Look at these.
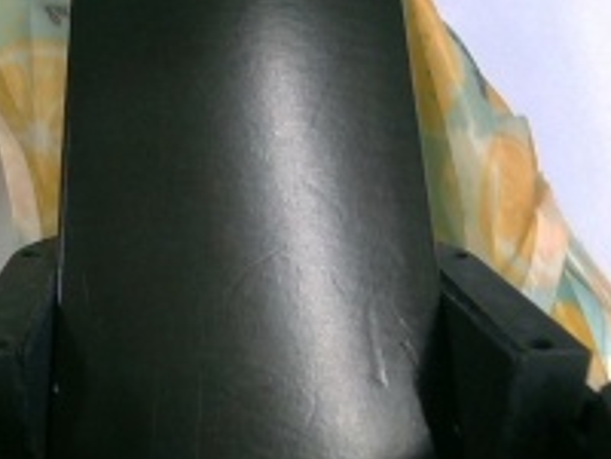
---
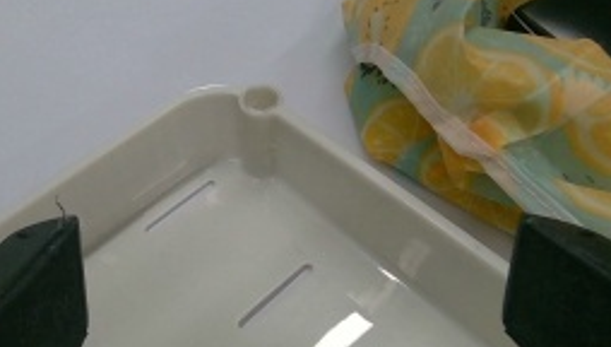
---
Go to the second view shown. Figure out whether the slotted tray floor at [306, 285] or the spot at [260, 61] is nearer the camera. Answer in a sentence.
That's the slotted tray floor at [306, 285].
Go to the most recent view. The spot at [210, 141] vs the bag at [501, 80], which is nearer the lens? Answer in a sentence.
It looks like the bag at [501, 80] is nearer.
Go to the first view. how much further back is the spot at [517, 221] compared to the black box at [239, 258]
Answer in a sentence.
The gap is 10.0 cm.
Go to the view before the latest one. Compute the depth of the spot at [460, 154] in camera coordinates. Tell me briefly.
Roughly 18.7 cm.
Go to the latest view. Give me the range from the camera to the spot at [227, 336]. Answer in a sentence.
Its depth is about 17.2 cm.
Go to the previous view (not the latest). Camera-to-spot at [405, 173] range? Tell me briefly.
Somewhere near 9.5 cm.
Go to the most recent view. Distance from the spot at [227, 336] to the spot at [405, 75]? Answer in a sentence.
It's about 10.2 cm.
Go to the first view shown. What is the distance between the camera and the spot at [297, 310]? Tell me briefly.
8.6 cm or so.
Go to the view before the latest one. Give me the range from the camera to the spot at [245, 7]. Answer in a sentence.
It's about 9.9 cm away.
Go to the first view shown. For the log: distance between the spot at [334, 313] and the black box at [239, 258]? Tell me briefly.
Around 1.4 cm.
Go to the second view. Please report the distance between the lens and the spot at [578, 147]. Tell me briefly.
Depth: 14.7 cm.
